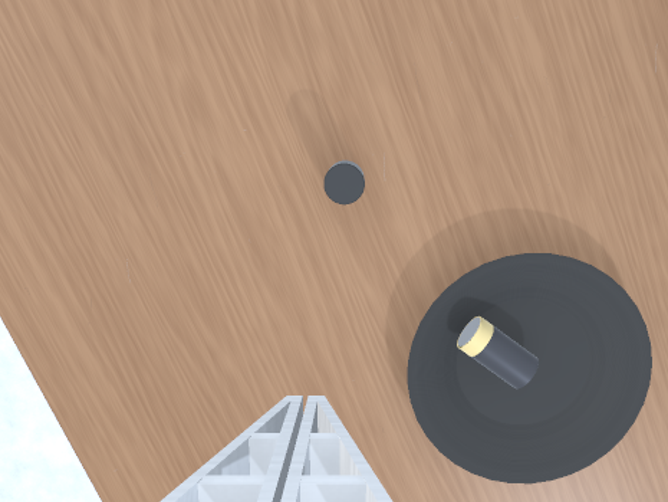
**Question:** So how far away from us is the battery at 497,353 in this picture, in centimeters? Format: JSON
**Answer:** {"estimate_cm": 40.2}

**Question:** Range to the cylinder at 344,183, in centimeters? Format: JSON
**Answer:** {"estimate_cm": 38.3}

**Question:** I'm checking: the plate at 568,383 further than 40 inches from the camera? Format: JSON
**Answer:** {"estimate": false}

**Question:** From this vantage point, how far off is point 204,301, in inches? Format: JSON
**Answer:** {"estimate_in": 17.2}

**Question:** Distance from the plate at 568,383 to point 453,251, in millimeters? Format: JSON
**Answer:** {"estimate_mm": 128}

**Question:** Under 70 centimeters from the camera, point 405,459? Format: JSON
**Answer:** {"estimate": true}

